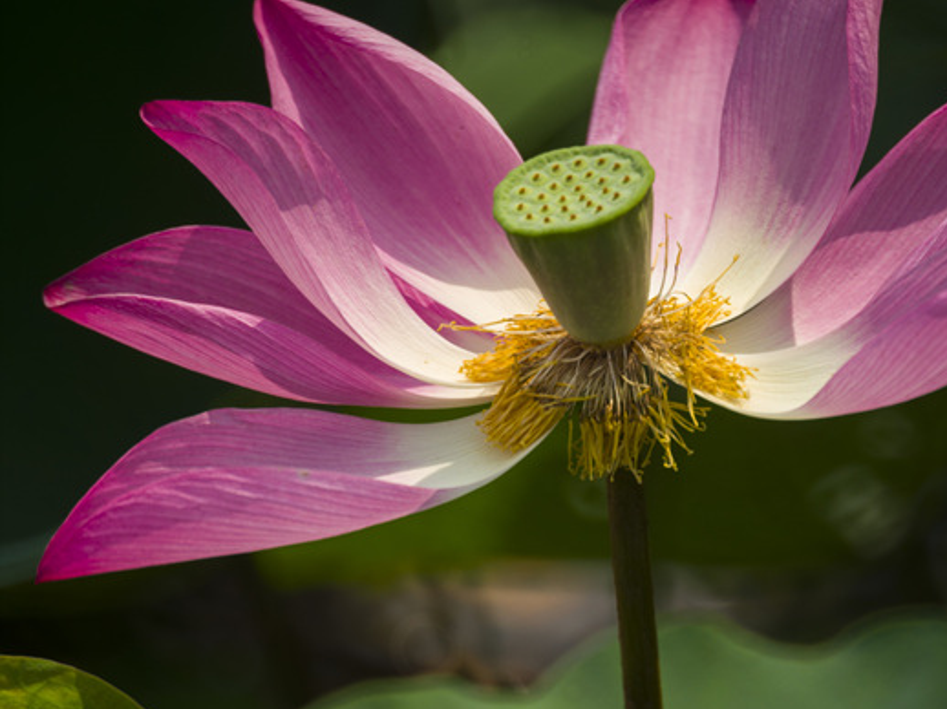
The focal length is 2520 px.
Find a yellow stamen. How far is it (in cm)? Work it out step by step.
Location: (609, 384)
Opposite edges: (489, 406), (748, 370)
Span in the image = √((748 − 489)² + (406 − 370)²) = 261 px
Physical span ≈ 5.5 cm
Depth = focal length × physical span ÷ span in the image = 2520 × 5.5 ÷ 261 = 53.1 cm
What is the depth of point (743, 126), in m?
0.554
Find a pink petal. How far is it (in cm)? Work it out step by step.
Location: (266, 485)
Opposite edges: (61, 529), (518, 459)
Span in the image = √((518 − 61)² + (529 − 459)²) = 462 px
Physical span ≈ 8.8 cm
Depth = focal length × physical span ÷ span in the image = 2520 × 8.8 ÷ 462 = 48.0 cm
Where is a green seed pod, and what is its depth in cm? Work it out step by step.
Location: (584, 236)
Opposite edges: (560, 147), (611, 344)
Span in the image = √((611 − 560)² + (344 − 147)²) = 203 px
Physical span ≈ 4.0 cm
Depth = focal length × physical span ÷ span in the image = 2520 × 4.0 ÷ 203 = 49.7 cm
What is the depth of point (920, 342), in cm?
46.3
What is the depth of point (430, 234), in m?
0.572
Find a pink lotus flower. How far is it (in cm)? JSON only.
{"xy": [445, 275], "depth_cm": 57.2}
